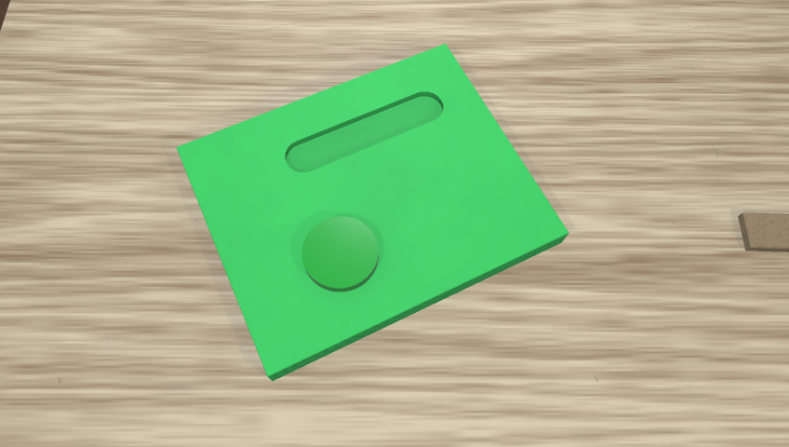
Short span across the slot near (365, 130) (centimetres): 3
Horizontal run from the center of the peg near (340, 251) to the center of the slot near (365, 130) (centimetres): 10
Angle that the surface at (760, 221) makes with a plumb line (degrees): 90
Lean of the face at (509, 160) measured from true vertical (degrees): 90
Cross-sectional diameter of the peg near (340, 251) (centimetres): 5
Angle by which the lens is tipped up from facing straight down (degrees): 23
